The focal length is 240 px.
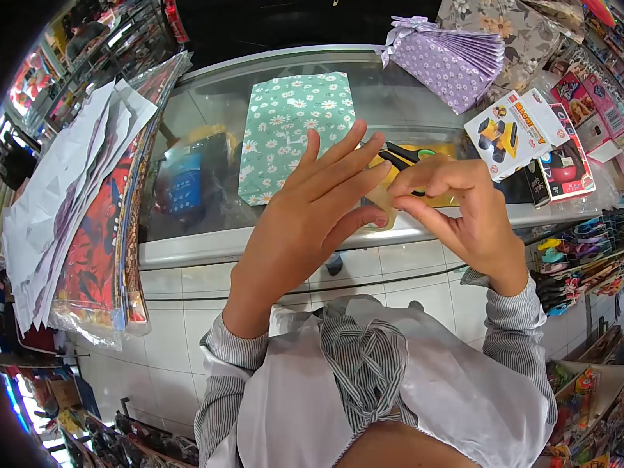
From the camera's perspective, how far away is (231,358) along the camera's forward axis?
26.1 centimetres

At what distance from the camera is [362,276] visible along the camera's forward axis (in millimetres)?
1275

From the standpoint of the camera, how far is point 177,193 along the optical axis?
0.425 meters

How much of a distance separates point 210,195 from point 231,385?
12.59 inches

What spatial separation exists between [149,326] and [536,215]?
0.581 m

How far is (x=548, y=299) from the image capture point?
0.822 metres

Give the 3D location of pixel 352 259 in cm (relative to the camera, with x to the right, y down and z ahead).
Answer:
(21.9, 13.6, 129.3)

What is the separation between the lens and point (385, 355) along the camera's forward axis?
202 mm

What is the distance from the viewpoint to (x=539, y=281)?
903 millimetres

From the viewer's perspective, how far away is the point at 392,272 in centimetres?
127.1

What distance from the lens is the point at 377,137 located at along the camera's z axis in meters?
0.164

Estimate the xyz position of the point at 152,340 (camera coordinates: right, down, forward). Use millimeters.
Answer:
(-1087, 684, 1221)

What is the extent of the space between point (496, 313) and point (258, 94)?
0.457 m

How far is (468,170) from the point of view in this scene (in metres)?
0.103

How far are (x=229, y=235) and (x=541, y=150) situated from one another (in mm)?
384

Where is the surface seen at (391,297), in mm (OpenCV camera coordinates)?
(426, 343, 1216)
